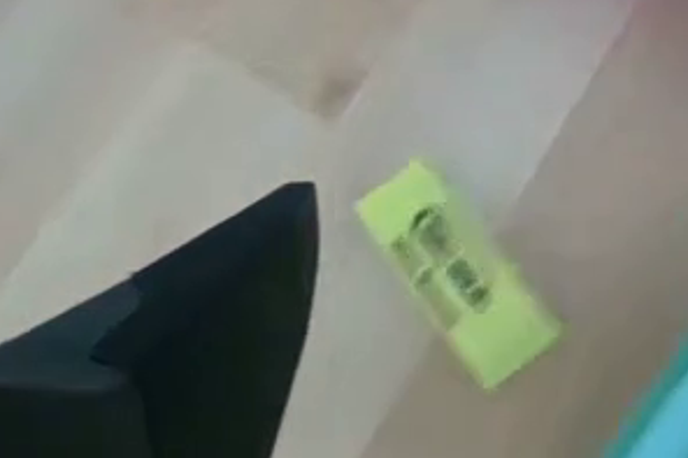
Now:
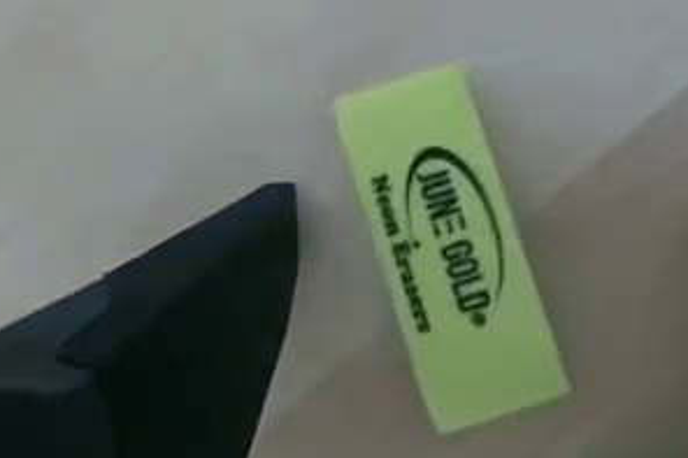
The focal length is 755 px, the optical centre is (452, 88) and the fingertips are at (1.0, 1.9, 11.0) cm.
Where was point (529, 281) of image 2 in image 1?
[506, 272]
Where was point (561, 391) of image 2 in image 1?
[552, 337]
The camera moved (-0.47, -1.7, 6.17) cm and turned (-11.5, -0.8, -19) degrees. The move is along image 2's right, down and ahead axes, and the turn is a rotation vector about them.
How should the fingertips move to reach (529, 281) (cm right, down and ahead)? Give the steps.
In image 1: (506, 272)
Lens distortion: small
Corrected for the turn = (506, 272) rotated by (11.5, 0.8, 19) degrees = (478, 129)
Shift in y = 129 - 281 = -152 px
Pixels from centre = 129 - 88 = 41 px
Depth = (focal length * move down - pixels from centre * move ahead) / shift = (755 * (-1.7) - 41 * 6.17) / (-152) = (-1283.5 - 252.97) / (-152) = -1536.47 / (-152) = 10.1 cm
Right of the camera = (x - centre x) * depth / focal length = (529 - 452) * 10.1 / 755 = 1.0 cm
Down from the camera = (y - centre y) * depth / focal length = (281 - 88) * 10.1 / 755 = 2.6 cm
From the fingertips = (right, down, depth) - fingertips = (1.0, 2.6, 10.1) - (1.0, 1.9, 11.0) = (0.0, 0.7, -0.9) cm
Is that point where the fingertips would close? yes
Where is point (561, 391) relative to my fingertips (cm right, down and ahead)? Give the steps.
In image 1: (552, 337)
Lens distortion: small
Corrected for the turn = (552, 337) rotated by (11.5, 0.8, 19) degrees = (499, 200)
Shift in y = 200 - 391 = -191 px
Pixels from centre = 200 - 88 = 112 px
Depth = (focal length * move down - pixels from centre * move ahead) / shift = (755 * (-1.7) - 112 * 6.17) / (-191) = (-1283.5 - 691.04) / (-191) = -1974.54 / (-191) = 10.3 cm
Right of the camera = (x - centre x) * depth / focal length = (561 - 452) * 10.3 / 755 = 1.5 cm
Down from the camera = (y - centre y) * depth / focal length = (391 - 88) * 10.3 / 755 = 4.1 cm
From the fingertips = (right, down, depth) - fingertips = (1.5, 4.1, 10.3) - (1.0, 1.9, 11.0) = (0.5, 2.2, -0.7) cm
Is that point where the fingertips would close? no
